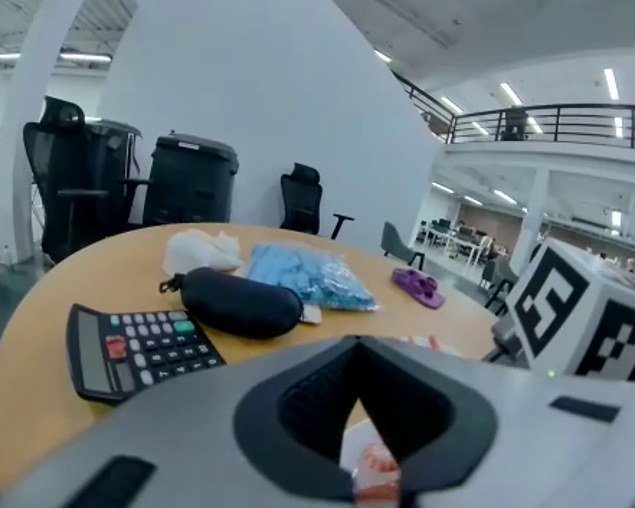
> Range to the spot at pixel (343,182)? (in m) Reply in plain English.
The range from the camera to the spot at pixel (343,182) is 2.36 metres.
> Is the spot at pixel (438,233) nearer to the point the photo was taken from than the spot at pixel (386,108)?
no
> Hey, which is nearer the camera, the spot at pixel (510,236) or the spot at pixel (314,160)? Reply in plain English.
From the camera's viewpoint, the closer of the spot at pixel (510,236) and the spot at pixel (314,160) is the spot at pixel (314,160).
